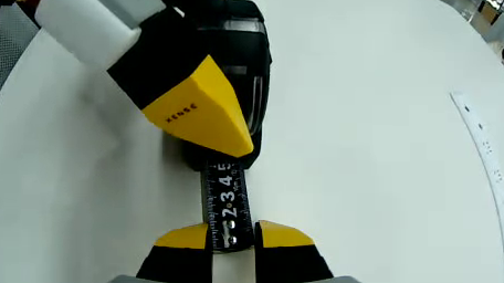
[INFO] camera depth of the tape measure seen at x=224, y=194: 11.9 cm.
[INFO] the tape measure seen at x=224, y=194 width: 2.4 cm.
